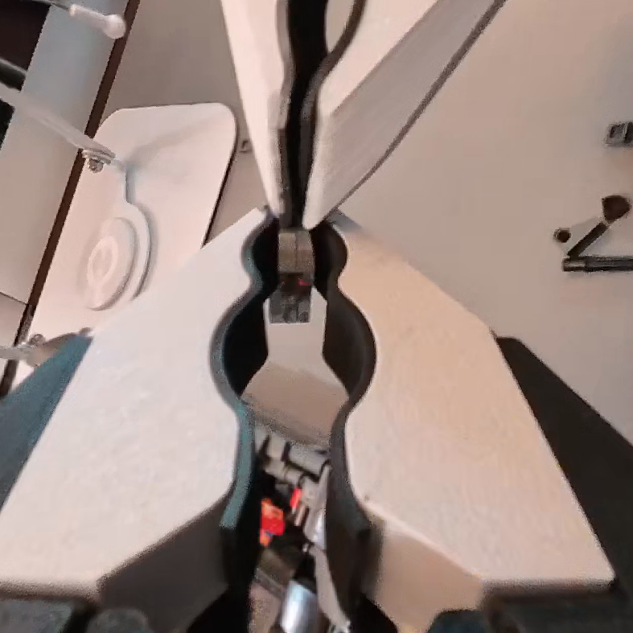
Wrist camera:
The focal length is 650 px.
Query: 36 centimeters: is the white table at (484, 192) farther than that from the camera? Answer in JSON.
Result: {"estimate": false}
Query: What's the depth to the point at (450, 158) in cm? Answer in JSON.
Result: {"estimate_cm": 27.7}
Query: distance the point at (72, 244) and the white table at (484, 192)
I need it in cm. Answer in JSON.
Result: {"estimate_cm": 31.5}
Query: Can you see whether the point at (72, 244) or the point at (598, 244) is farther from the camera? Answer in JSON.
Result: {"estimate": "point at (72, 244)"}
Query: From the camera, how far is the point at (191, 250) in cm? Answer in JSON.
Result: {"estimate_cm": 37.3}
